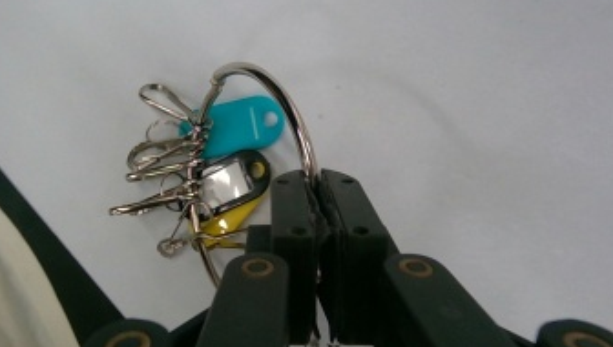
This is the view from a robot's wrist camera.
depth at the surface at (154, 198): 18.1 centimeters
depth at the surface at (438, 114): 15.8 centimeters
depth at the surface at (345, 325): 8.1 centimeters
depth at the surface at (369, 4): 15.8 centimeters
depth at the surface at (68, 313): 28.4 centimeters
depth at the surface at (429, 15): 15.5 centimeters
